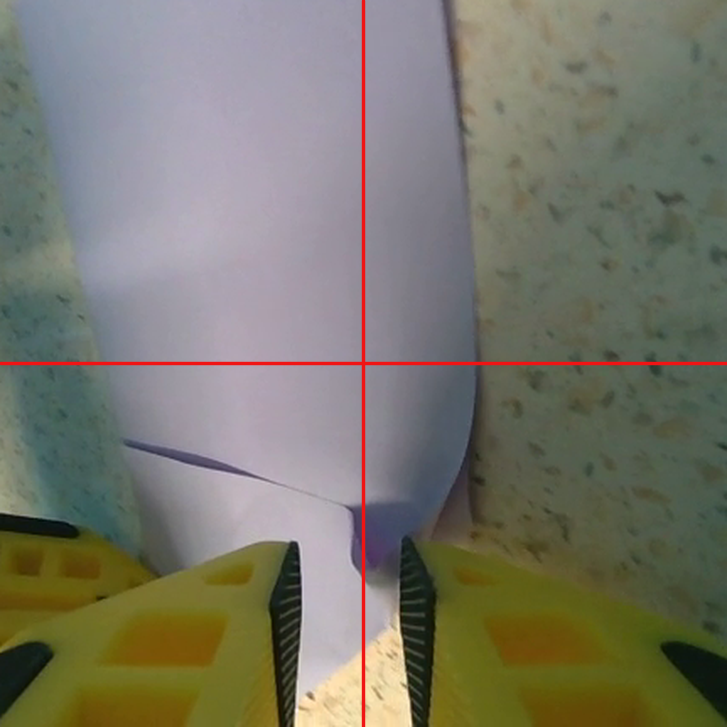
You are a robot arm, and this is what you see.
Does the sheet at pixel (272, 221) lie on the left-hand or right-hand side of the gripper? That's left.
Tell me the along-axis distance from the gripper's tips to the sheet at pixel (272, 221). Close to 1.6 in.
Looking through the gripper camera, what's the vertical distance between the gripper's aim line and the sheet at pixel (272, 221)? Go 1.5 in up.
